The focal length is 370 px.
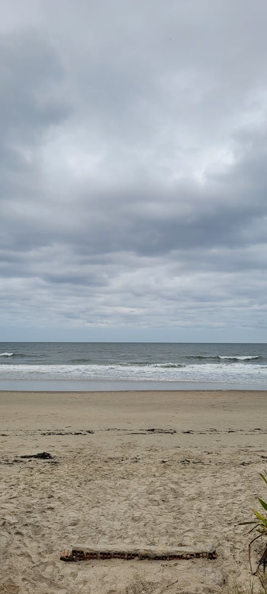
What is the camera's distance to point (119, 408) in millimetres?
13483

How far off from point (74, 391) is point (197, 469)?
12.5 meters

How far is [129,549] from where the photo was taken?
4076 millimetres

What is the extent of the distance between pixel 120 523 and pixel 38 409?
9198 millimetres

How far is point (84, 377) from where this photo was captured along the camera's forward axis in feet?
82.2

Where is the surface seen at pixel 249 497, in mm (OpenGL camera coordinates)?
(1682, -2923, -5311)

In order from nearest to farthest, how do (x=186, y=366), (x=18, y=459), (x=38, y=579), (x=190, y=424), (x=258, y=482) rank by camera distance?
(x=38, y=579) → (x=258, y=482) → (x=18, y=459) → (x=190, y=424) → (x=186, y=366)

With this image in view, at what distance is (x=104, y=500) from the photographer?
5.21m

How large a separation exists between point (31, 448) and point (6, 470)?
1572 mm

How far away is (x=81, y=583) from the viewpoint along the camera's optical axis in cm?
363

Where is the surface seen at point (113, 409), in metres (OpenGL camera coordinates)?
(-0.73, -4.09, -13.21)

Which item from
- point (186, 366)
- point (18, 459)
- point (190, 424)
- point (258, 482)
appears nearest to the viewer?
point (258, 482)

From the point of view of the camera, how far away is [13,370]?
3014 cm

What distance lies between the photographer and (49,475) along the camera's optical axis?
6.13 metres

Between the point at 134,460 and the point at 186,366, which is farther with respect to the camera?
the point at 186,366

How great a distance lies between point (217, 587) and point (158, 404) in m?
11.0

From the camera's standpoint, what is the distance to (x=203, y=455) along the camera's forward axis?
7.55m

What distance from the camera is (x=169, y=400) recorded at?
15714mm

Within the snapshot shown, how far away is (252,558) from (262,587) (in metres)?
0.66

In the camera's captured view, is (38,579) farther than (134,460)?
No

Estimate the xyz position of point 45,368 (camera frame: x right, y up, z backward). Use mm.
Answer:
(-7562, -6302, -31728)

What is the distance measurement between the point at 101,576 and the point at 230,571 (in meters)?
1.33

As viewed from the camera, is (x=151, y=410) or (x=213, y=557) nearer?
(x=213, y=557)
